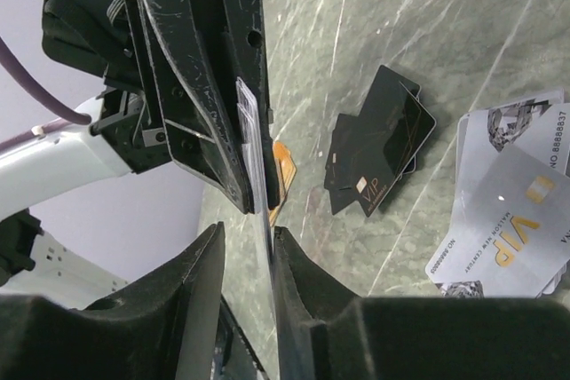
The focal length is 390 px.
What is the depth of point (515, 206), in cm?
17.8
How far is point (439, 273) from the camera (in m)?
0.21
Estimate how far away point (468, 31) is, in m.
0.23
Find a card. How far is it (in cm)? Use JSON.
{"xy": [534, 213], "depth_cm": 16.9}
